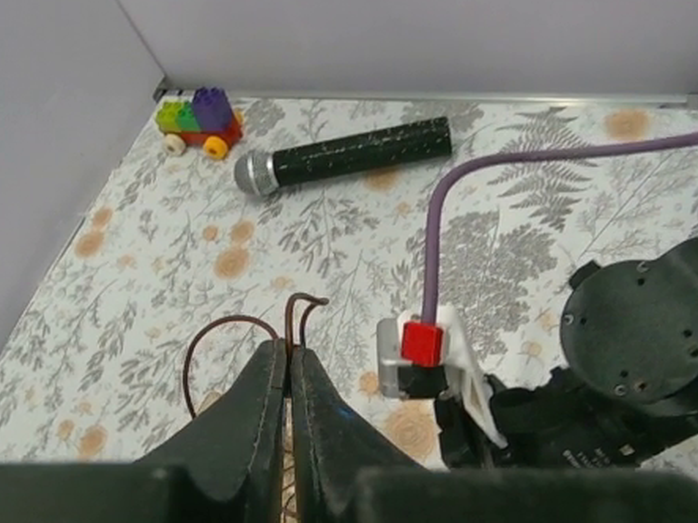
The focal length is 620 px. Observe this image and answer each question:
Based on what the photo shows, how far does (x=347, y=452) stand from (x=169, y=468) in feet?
0.165

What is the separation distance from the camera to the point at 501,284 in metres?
0.552

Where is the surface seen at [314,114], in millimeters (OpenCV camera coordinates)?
(-42, -176, 746)

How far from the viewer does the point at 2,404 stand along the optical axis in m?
0.614

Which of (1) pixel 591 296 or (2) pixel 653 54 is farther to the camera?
(2) pixel 653 54

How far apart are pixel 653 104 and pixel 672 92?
32 mm

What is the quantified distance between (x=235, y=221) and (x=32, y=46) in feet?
1.000

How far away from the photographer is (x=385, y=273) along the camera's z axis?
0.589 m

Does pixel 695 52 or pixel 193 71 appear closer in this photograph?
pixel 695 52

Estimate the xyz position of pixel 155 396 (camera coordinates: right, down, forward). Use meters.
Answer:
(-0.185, 0.129, 0.574)

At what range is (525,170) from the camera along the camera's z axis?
0.617 metres

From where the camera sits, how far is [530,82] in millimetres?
700

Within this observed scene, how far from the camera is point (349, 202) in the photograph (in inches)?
25.58

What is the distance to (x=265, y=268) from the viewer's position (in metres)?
0.629

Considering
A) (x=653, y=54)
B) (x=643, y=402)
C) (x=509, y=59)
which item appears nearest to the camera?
(x=643, y=402)

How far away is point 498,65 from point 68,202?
0.531 m

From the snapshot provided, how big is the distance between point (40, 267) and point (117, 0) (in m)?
0.356

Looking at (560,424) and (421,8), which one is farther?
(421,8)

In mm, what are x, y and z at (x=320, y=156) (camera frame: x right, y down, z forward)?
(-30, -108, 646)

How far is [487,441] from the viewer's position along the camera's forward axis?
321 mm

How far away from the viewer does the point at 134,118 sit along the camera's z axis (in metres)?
0.836

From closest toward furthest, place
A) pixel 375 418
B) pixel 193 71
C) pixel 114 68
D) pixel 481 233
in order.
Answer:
1. pixel 375 418
2. pixel 481 233
3. pixel 114 68
4. pixel 193 71

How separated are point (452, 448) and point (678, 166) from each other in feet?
1.282
